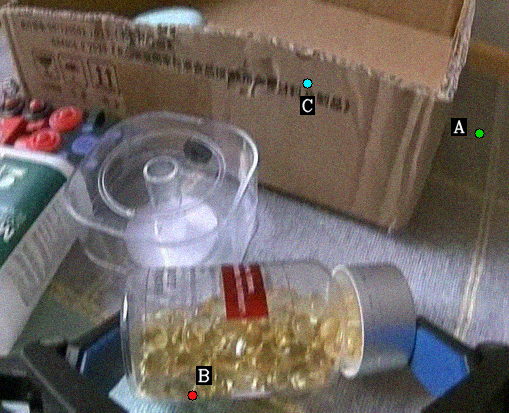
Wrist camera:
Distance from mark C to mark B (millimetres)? 117
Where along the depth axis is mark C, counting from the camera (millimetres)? 164
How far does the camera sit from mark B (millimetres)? 120
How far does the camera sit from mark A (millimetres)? 262
